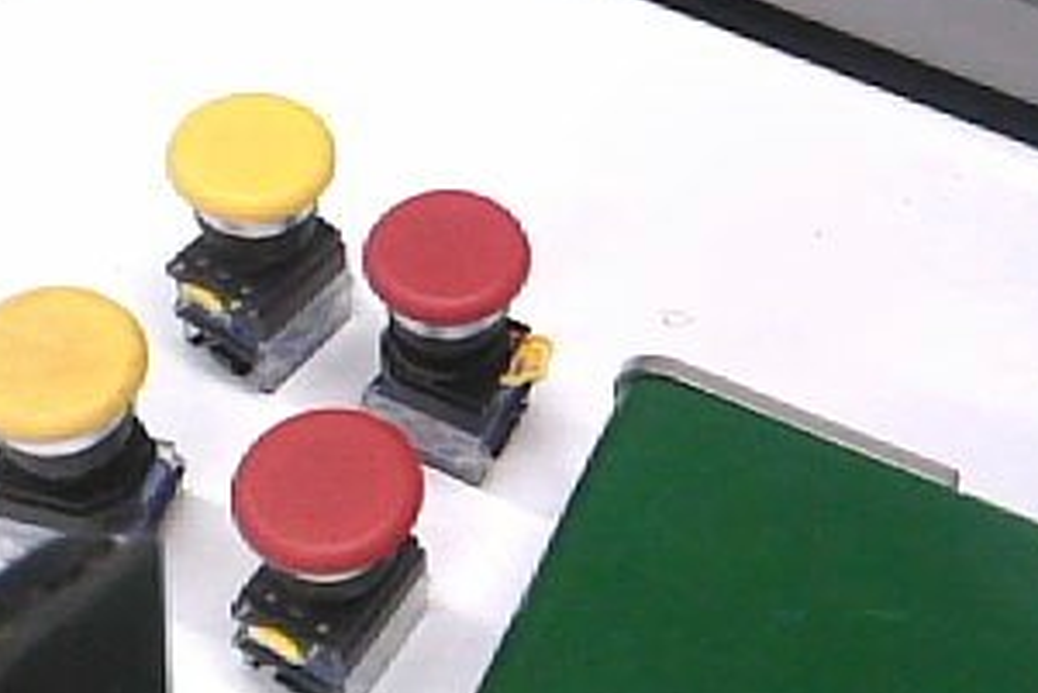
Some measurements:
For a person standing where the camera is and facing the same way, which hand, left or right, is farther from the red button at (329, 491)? Right
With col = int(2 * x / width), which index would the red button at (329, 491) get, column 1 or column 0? Column 0
